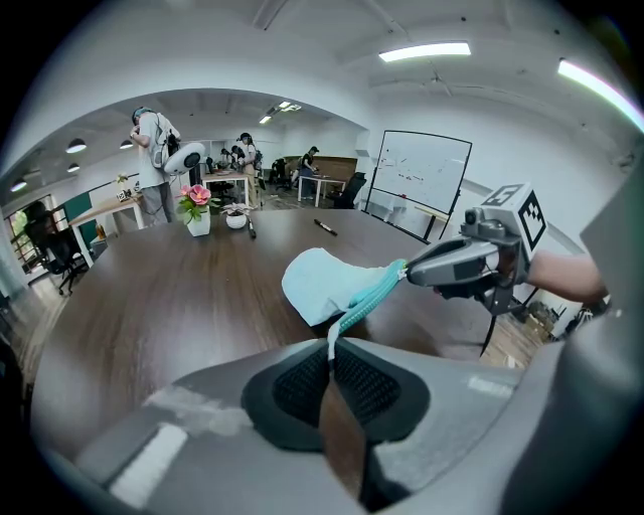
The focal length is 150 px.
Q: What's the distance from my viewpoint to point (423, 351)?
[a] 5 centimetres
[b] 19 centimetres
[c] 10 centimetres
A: b
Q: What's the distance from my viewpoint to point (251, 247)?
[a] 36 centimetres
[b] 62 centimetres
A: a
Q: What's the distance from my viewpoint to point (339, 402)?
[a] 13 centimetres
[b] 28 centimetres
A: a
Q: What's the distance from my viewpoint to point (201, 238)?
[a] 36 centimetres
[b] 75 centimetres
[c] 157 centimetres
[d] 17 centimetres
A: a
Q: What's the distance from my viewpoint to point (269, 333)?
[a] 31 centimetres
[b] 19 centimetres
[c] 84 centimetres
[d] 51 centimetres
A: b
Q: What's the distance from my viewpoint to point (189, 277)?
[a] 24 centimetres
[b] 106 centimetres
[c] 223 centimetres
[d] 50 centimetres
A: a
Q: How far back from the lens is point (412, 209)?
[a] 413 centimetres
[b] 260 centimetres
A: b
